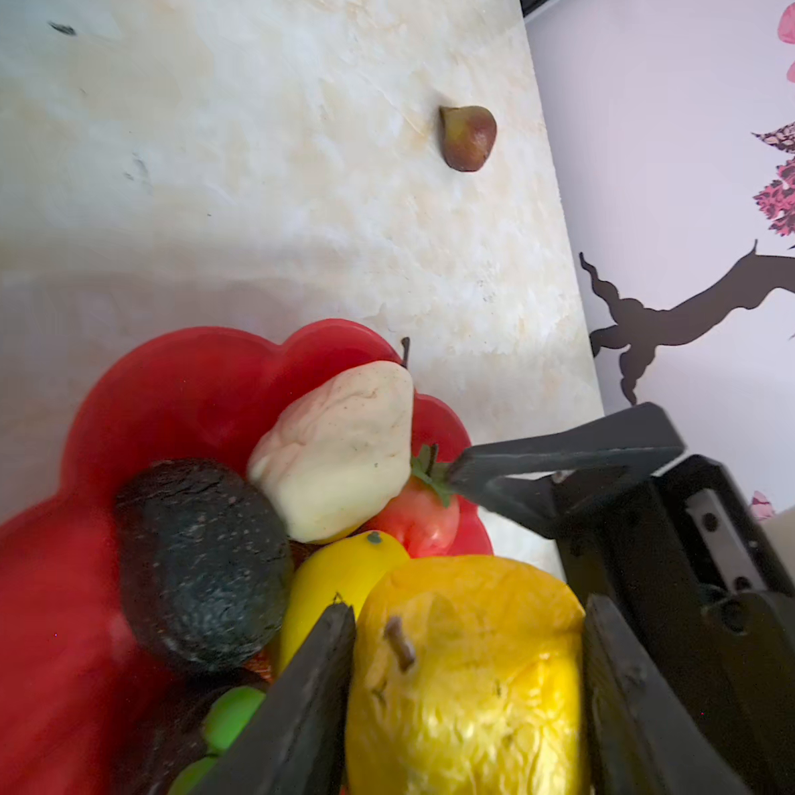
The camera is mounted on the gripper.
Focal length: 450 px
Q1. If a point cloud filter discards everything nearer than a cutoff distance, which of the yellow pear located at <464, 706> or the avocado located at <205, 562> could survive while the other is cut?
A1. the avocado

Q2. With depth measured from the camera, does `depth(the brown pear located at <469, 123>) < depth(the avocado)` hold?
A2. no

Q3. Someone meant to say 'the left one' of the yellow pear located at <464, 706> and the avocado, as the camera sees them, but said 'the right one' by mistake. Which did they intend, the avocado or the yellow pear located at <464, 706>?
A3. the avocado

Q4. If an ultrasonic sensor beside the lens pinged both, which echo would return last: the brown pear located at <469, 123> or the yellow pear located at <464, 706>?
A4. the brown pear

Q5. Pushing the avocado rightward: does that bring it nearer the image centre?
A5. yes

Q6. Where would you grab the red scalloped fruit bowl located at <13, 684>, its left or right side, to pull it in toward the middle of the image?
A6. right

